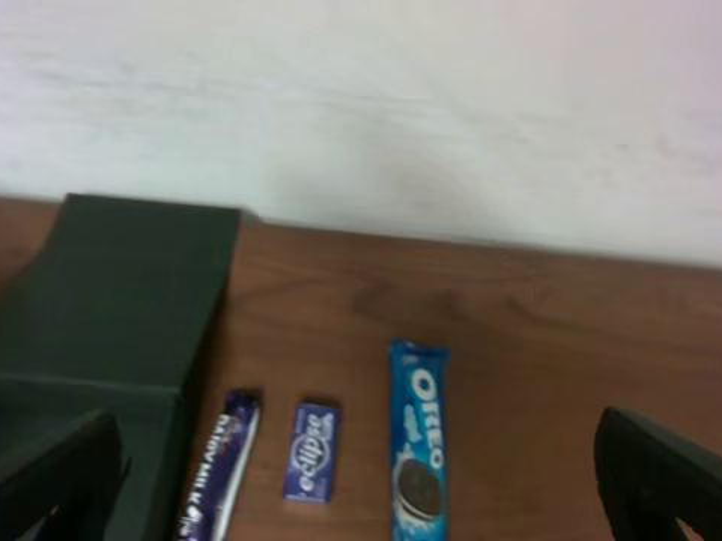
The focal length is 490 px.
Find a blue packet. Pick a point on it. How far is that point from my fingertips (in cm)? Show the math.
Where the fingertips would meet: pixel (349, 447), depth ~ 9.5 cm
Blue packet: pixel (420, 496), depth ~ 38.9 cm
Forward = object depth - fingertip depth = 38.9 - 9.5 = 29.4 cm
Right of the fingertips ~ 5.6 cm
Down from the fingertips ~ 14.8 cm
Straight-line distance = sqrt(forward**2 + right**2 + down**2) = sqrt(29.4**2 + 5.6**2 + 14.8**2) = 33.4 cm
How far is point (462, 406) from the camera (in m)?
0.474
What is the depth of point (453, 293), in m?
0.542
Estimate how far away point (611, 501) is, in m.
0.089
